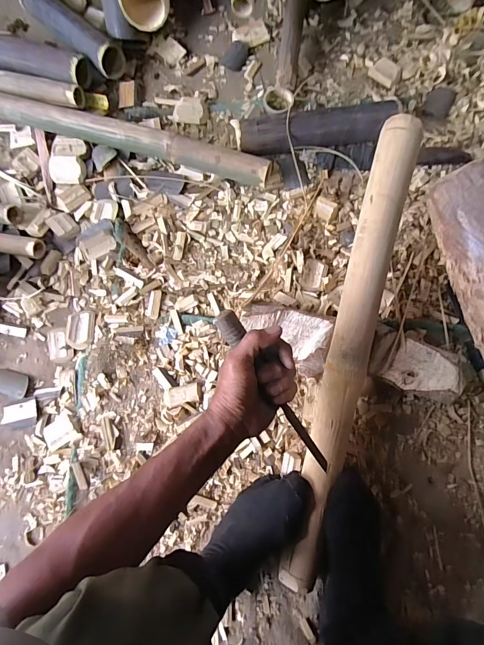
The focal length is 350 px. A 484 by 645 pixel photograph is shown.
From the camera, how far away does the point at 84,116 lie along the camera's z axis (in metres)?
0.625

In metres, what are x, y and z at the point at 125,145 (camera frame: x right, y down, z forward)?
(-0.198, -0.299, 0.612)

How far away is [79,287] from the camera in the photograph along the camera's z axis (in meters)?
0.615

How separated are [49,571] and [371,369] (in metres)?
0.428

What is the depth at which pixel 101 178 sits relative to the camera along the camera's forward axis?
0.647m

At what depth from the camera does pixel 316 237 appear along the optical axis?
23.37 inches

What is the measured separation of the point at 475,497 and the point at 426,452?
0.298 feet

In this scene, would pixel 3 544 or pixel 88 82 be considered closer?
pixel 3 544

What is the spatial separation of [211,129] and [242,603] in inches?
30.95

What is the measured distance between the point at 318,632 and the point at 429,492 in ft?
0.837

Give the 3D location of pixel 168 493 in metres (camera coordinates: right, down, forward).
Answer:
(-0.072, 0.169, 0.330)

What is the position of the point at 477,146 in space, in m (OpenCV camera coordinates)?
(0.396, -0.294, 0.597)

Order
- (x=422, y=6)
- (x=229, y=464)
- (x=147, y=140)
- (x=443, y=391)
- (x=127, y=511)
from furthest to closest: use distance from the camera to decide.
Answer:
(x=422, y=6)
(x=147, y=140)
(x=229, y=464)
(x=443, y=391)
(x=127, y=511)

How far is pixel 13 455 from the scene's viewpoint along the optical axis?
562 millimetres

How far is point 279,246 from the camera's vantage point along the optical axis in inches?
22.89

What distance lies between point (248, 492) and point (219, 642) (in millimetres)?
212

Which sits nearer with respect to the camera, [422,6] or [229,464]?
[229,464]

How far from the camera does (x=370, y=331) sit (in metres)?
0.470

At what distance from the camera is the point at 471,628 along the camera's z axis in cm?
34.9

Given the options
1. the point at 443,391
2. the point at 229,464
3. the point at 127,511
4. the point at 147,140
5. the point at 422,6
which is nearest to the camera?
the point at 127,511

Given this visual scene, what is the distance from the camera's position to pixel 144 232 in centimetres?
61.7

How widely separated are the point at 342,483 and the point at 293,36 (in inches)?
28.58

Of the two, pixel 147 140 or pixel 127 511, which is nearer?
pixel 127 511
